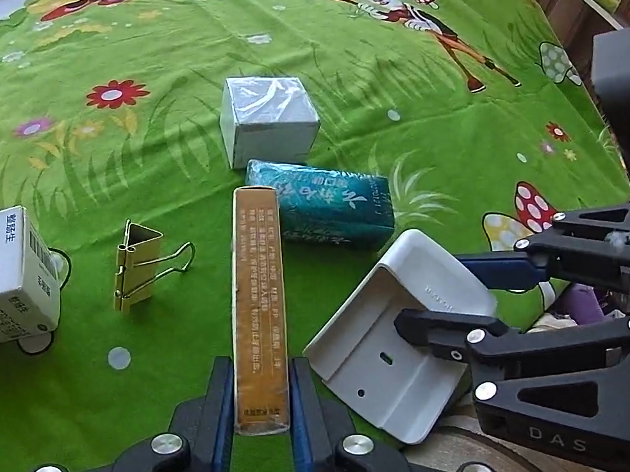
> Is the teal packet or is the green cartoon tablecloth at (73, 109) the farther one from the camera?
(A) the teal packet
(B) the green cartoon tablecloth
(B) the green cartoon tablecloth
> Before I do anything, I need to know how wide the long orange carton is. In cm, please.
1.5 centimeters
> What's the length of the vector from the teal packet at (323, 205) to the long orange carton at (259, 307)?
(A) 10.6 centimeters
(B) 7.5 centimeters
(B) 7.5 centimeters
